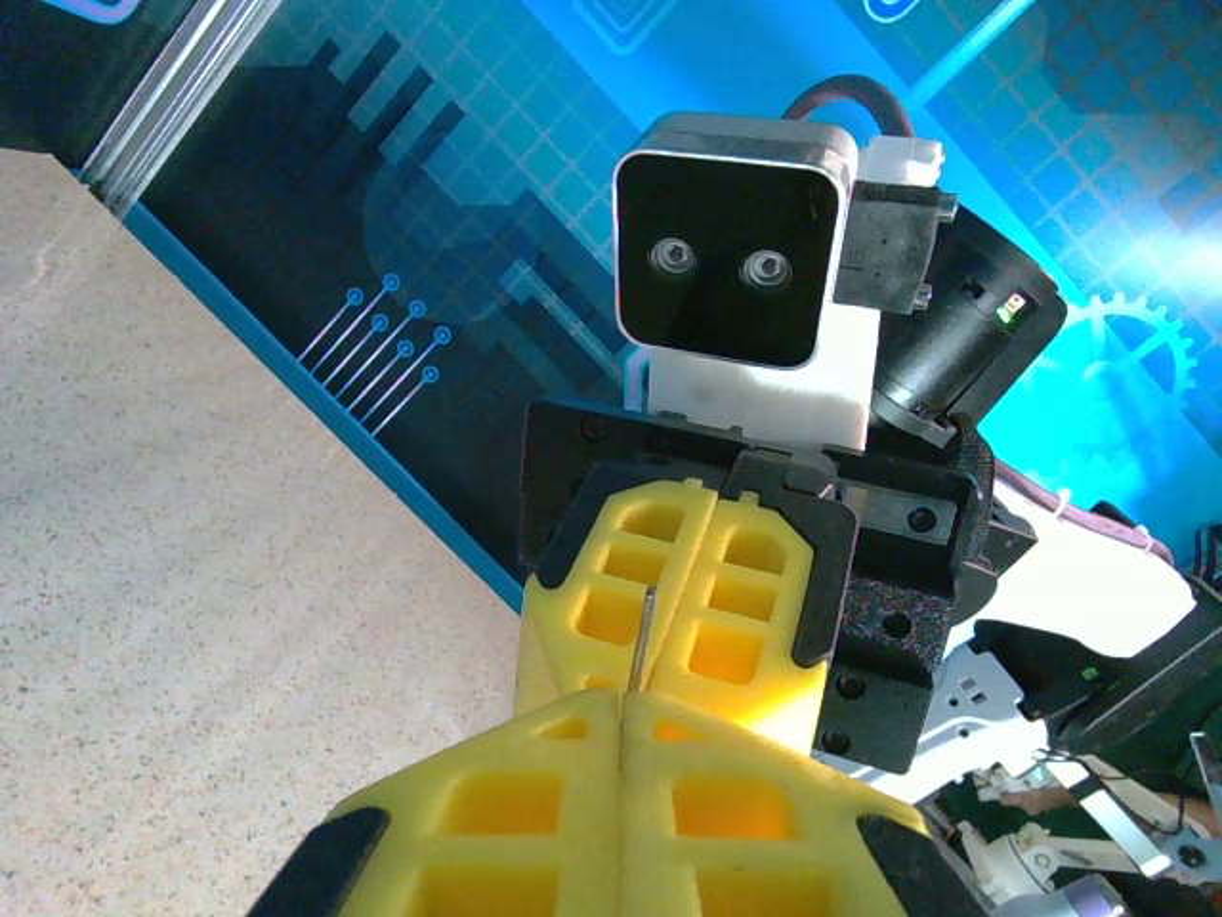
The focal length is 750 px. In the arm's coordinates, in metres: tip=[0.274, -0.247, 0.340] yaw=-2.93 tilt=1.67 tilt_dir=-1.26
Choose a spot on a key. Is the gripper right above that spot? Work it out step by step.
Key: at (648, 608)
Going straight down, the gripper lands: below the picture
Error right in the picture ≈ 0.000 m
Error up in the picture ≈ 0.023 m
Picture right, in the arm's axes = (cos(yaw), sin(yaw)) = (cos(-2.93), sin(-2.93)) = (-0.978, -0.210)
Picture up, in the arm's axes = (-sin(yaw), cos(yaw)) = (0.210, -0.978)
Move = error right × picture right + error up × picture up = 0.000 × (-0.978, -0.210) + 0.023 × (0.210, -0.978) = (0.005, -0.022) m
New position = tip + move = (0.274, -0.247) + (0.005, -0.022) = (0.279, -0.269) m
Length of the move = √(0.005² + (-0.022)²) = 0.023 m
Lined up (within 0.02 m)? 0.023 ≥ 0.02, so no
